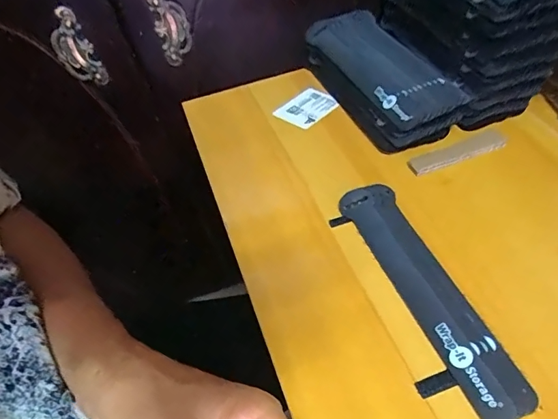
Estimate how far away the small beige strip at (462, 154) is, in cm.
38.1
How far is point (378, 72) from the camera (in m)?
0.418
